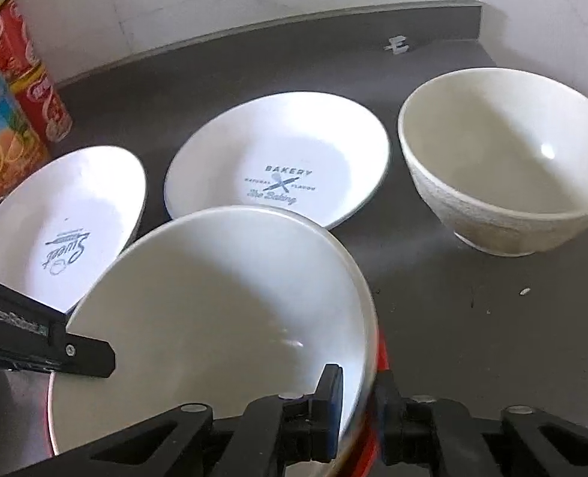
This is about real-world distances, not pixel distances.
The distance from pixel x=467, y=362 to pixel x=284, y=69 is 15.1 inches.
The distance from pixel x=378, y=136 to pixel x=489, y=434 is 11.2 inches.
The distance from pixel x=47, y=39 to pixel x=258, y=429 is 22.7 inches.
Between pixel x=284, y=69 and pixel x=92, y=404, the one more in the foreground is pixel x=92, y=404.
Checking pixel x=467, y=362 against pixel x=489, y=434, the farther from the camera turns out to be pixel x=467, y=362.
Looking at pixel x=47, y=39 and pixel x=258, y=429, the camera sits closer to pixel x=258, y=429.
